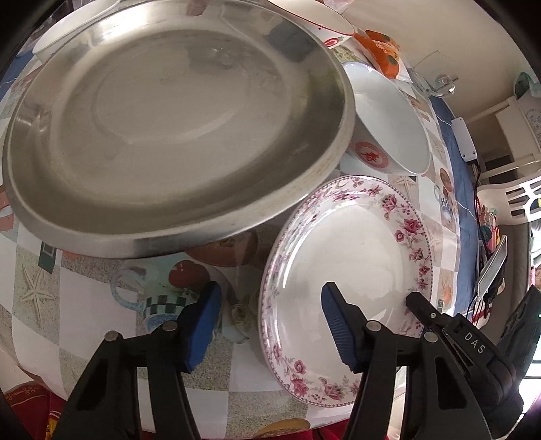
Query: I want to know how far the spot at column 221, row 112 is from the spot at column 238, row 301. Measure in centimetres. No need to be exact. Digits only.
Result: 12
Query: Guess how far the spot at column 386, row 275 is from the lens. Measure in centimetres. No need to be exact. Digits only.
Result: 16
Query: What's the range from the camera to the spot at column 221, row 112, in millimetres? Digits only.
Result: 108
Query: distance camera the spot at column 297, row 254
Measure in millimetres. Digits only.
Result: 130
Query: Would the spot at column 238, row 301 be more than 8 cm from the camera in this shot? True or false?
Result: true
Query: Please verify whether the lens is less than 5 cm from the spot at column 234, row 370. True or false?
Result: false
